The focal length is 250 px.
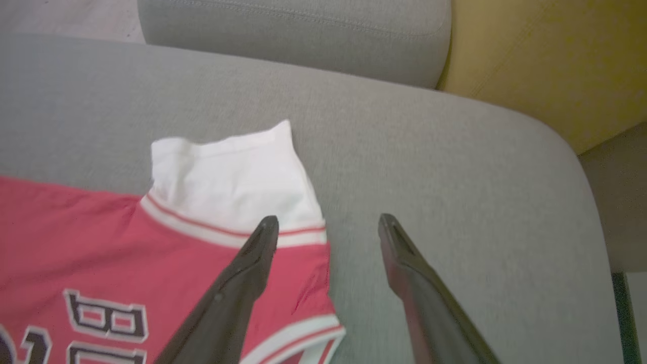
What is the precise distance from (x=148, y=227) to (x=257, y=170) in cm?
10.3

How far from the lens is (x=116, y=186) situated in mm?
218

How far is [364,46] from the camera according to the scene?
1.329 ft

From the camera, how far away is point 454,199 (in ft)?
0.809

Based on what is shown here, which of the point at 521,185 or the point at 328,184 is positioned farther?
the point at 521,185

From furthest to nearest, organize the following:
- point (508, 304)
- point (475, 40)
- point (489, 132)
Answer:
point (475, 40)
point (489, 132)
point (508, 304)

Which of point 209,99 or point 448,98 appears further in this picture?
point 448,98

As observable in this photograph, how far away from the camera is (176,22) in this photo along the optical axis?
0.406m

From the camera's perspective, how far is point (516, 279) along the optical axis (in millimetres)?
225

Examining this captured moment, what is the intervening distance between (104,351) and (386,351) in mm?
213

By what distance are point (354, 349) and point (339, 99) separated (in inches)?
9.84

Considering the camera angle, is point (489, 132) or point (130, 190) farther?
point (489, 132)

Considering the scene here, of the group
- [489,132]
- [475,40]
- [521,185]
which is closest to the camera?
[521,185]

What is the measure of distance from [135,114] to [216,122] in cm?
8.4

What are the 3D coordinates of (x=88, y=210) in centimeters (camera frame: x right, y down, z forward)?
(-20.4, 0.7, 20.8)

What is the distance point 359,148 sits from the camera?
0.258m

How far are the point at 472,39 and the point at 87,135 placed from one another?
529 mm

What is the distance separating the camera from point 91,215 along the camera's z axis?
0.679 feet

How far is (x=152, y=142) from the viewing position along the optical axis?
9.35 inches

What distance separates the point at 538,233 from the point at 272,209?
263 millimetres

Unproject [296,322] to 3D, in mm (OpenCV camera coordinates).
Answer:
(-21, 92, 188)

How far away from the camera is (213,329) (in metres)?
0.060

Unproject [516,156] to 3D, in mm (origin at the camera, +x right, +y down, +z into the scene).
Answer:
(223, -52, 283)
